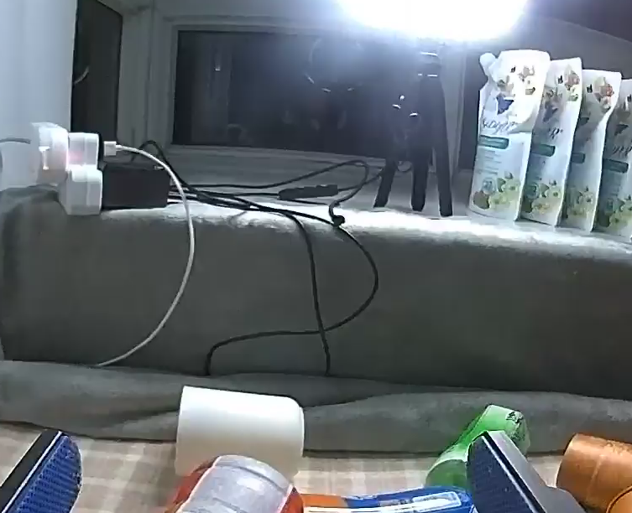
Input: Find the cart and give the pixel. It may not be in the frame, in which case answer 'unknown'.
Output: unknown
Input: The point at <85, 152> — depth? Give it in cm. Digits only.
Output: 42.7
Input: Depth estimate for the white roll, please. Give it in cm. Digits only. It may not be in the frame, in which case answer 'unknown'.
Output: 36.0
